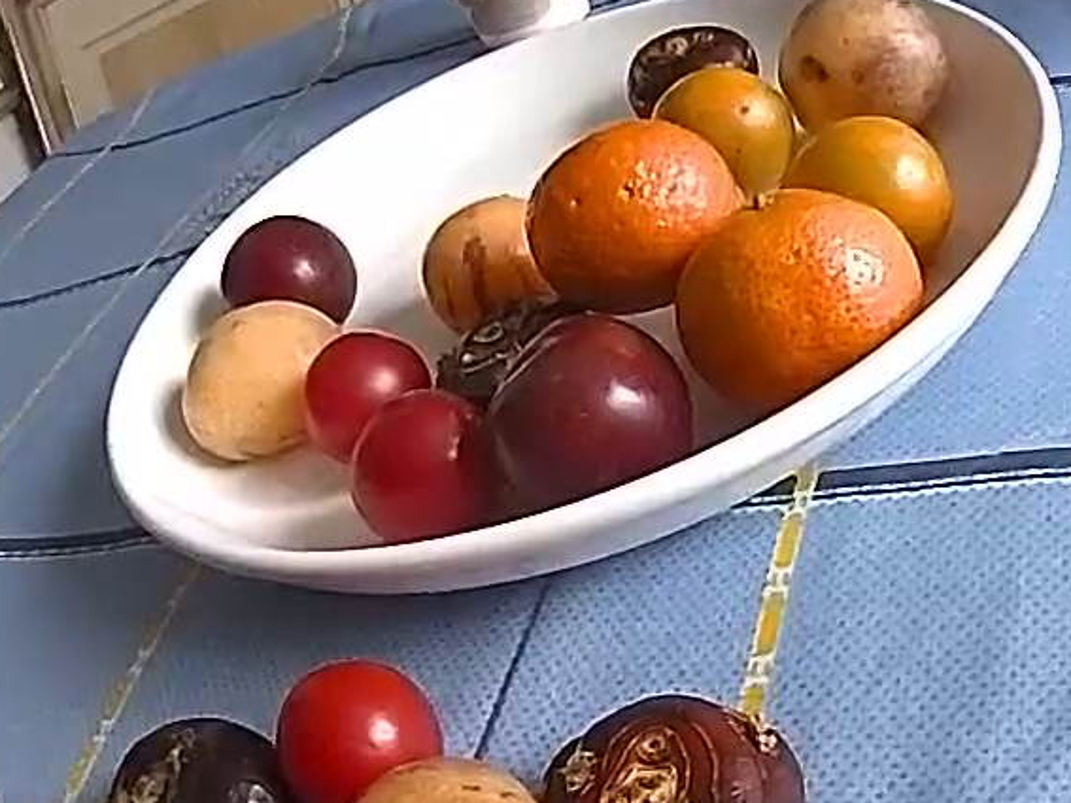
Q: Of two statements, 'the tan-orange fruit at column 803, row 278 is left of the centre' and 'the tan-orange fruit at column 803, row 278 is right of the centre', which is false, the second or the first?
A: the first
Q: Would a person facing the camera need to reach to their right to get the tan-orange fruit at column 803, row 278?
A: no
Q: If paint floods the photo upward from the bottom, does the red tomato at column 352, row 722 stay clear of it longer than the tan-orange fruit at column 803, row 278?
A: no
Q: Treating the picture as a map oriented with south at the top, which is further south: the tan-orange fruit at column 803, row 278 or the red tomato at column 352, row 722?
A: the tan-orange fruit
